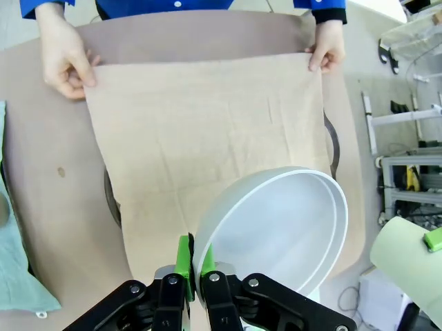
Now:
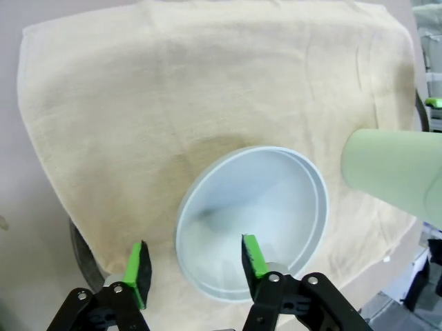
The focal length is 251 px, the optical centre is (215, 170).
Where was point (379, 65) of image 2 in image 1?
[290, 106]
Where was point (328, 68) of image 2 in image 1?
[246, 111]
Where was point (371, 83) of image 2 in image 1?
[283, 119]
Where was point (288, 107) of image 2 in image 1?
[218, 133]
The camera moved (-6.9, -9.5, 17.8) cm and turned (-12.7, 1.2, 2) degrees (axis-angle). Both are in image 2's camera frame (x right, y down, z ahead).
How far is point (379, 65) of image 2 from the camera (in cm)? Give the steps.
In image 1: (290, 106)
Lens distortion: too large to triangulate
Depth by eye ≈ 23.5 cm
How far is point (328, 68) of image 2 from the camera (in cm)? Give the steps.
In image 1: (246, 111)
Lens distortion: too large to triangulate
Depth by eye ≈ 20.9 cm
